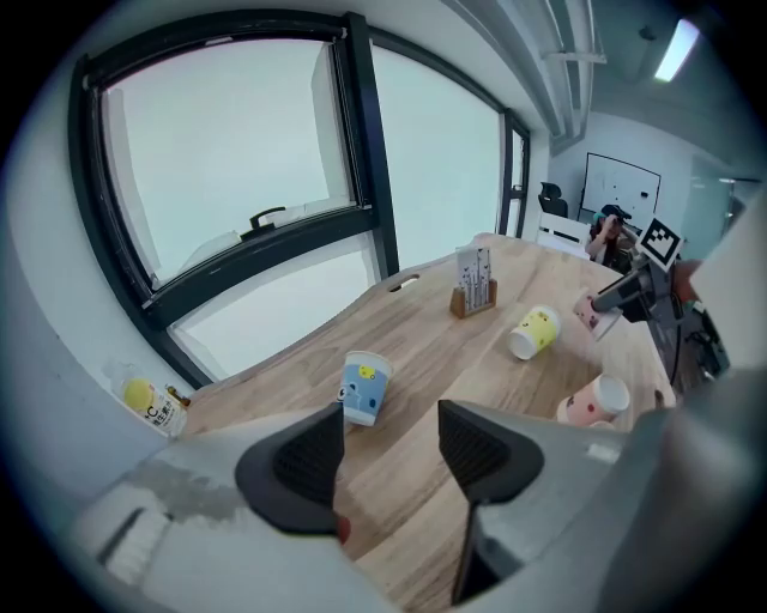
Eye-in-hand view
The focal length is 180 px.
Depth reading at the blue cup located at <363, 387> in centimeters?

21.0 centimeters

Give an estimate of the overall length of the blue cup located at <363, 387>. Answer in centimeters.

8.9 centimeters

